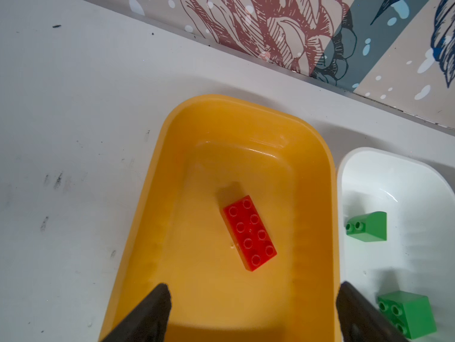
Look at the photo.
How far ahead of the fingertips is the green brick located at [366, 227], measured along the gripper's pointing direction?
Close to 11.7 centimeters.
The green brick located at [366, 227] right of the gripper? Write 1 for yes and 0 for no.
1
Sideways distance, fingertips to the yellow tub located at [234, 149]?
Something like 1.9 centimeters left.
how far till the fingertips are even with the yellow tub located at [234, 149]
Approximately 16.8 centimeters.
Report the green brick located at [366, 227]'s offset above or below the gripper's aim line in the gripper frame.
Go 6.3 centimeters down.
